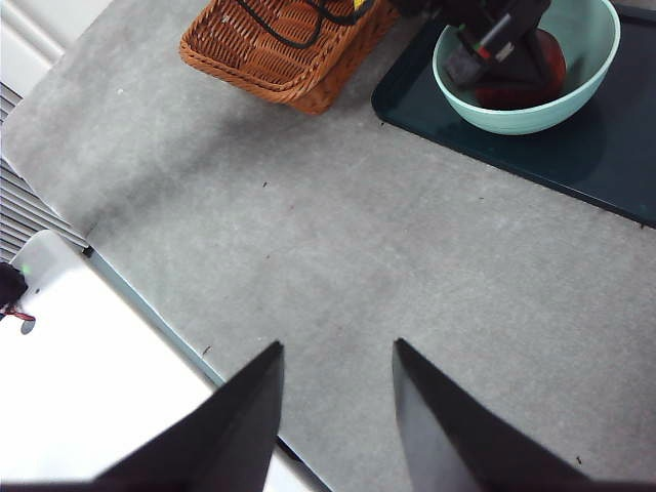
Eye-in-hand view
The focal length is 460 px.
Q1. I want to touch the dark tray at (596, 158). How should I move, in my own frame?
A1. 18.0 centimeters to the right, then 1.1 centimeters up, then 21.8 centimeters forward.

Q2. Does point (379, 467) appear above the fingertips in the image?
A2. No.

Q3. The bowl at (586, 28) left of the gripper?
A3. No.

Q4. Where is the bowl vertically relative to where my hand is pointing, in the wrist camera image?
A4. 9.6 centimeters up.

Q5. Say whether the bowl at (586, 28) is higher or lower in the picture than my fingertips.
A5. Higher.

